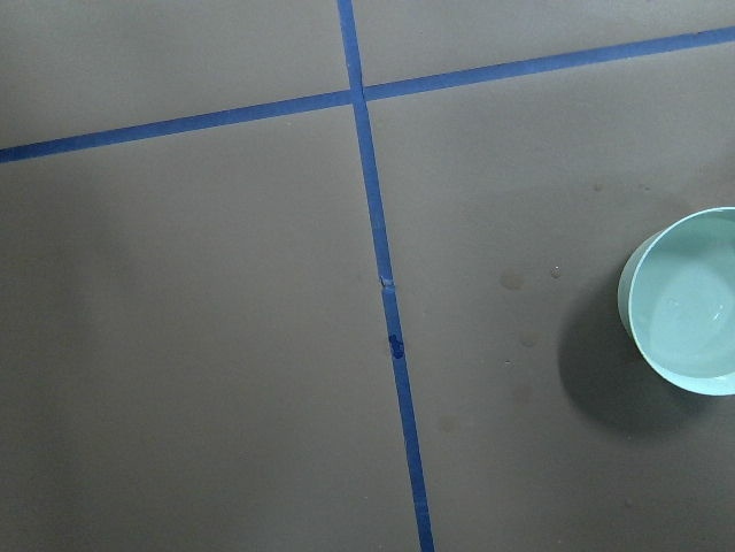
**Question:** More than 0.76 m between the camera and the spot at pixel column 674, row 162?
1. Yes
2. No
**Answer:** 2

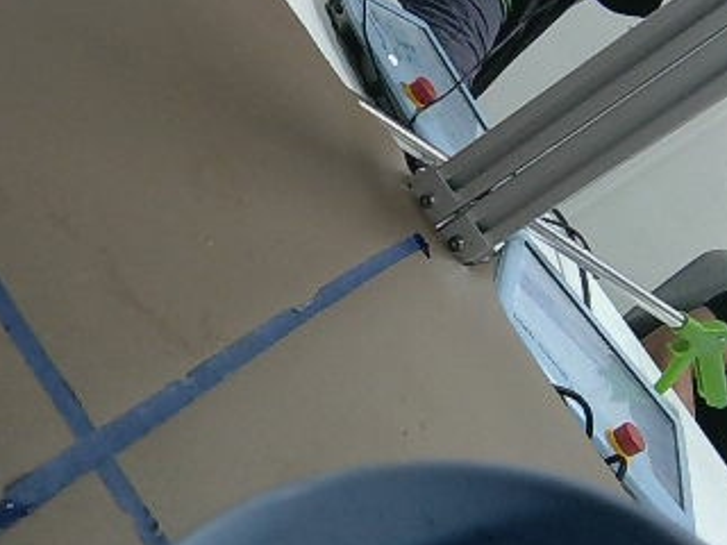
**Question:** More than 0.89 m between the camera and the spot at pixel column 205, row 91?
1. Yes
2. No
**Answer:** 2

